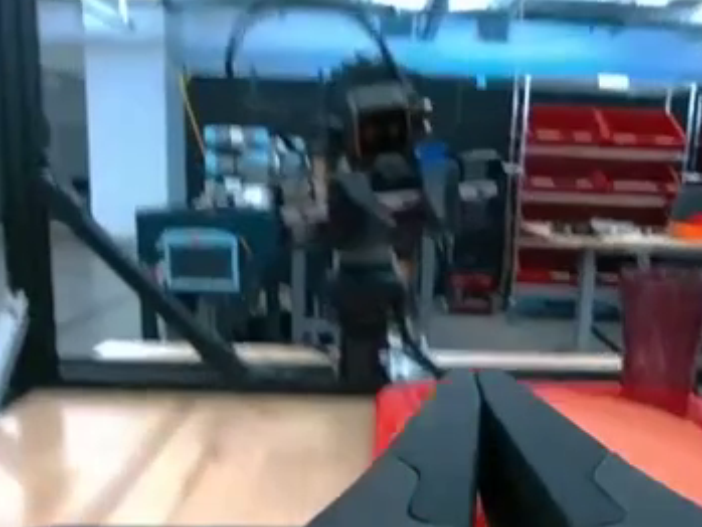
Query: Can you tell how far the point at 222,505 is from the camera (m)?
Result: Maybe 0.481 meters.
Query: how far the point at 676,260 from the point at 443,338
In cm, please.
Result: Straight line: 136.8 centimeters.
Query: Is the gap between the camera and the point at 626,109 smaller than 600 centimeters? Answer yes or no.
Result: yes
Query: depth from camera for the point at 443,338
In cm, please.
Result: 363.7 centimeters from the camera.
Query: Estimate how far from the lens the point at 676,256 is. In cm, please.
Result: It's about 345.2 centimeters away.
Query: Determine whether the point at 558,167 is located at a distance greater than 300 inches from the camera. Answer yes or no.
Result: no
